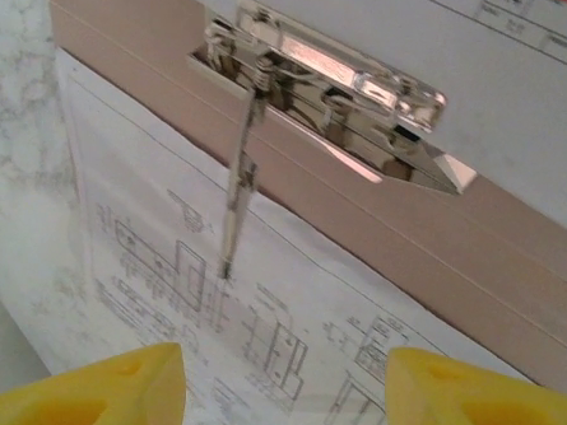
To check whether a tray fits between them, you run a ruler from the metal clip at x=321, y=96 toward the open folder at x=423, y=241. Which way in the picture does it point, right or left?
right
In an image editor, if I drag the gripper horizontally until it overlaps the open folder at x=423, y=241, which direction, right or left, do I drag?
right
